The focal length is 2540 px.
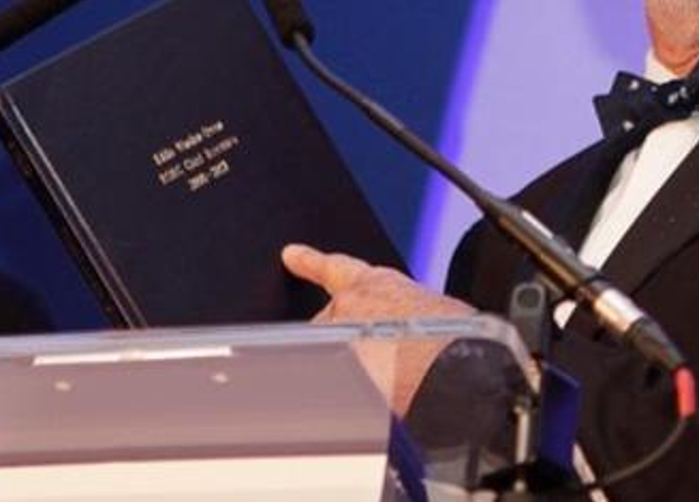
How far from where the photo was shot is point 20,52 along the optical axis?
151 inches

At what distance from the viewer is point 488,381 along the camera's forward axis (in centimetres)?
179

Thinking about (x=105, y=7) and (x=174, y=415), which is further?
(x=105, y=7)

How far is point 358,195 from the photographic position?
2712 millimetres

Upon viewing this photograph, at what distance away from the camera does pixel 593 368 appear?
7.37 feet

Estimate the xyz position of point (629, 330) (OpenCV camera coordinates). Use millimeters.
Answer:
(203, 57, 1847)

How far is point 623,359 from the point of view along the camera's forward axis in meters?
2.26

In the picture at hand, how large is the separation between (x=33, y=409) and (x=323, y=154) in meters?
0.94

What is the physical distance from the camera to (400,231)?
3.66 meters

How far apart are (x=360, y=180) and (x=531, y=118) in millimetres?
261

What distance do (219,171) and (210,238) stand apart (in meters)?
0.08

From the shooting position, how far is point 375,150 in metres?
3.68

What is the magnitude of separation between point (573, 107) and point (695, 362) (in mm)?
1149

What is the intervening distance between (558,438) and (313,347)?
22cm

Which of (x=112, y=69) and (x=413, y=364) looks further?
(x=112, y=69)

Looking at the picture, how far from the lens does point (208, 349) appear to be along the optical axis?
1.71 metres

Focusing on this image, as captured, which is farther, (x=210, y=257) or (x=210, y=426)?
(x=210, y=257)

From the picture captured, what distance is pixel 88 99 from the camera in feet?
8.58

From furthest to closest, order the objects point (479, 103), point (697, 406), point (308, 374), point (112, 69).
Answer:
point (479, 103)
point (112, 69)
point (697, 406)
point (308, 374)

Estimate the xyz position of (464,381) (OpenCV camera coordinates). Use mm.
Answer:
(81, 91, 1787)

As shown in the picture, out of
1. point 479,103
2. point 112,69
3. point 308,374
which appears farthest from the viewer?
point 479,103

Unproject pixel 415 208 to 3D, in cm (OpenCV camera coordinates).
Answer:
(10, -6, 366)

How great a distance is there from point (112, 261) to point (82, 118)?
0.17 m
